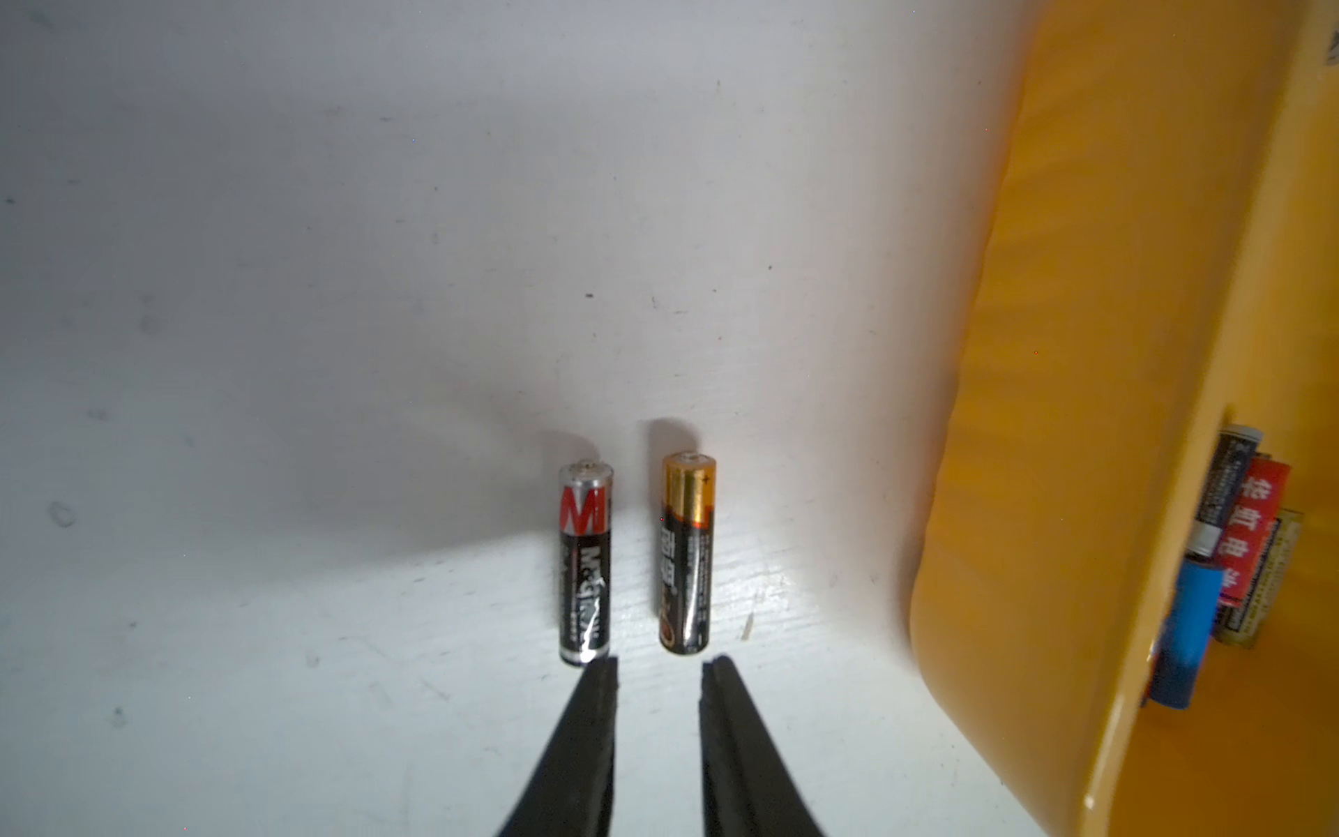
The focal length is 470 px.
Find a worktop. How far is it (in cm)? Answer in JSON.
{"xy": [290, 290], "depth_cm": 10.5}
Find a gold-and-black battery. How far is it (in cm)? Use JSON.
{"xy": [685, 555], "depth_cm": 12.0}
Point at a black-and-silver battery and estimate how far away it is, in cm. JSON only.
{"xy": [584, 572], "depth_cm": 11.5}
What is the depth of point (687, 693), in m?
0.140
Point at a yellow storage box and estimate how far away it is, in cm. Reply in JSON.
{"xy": [1050, 434], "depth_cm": 10.1}
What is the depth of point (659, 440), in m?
0.126
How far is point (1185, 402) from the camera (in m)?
0.076
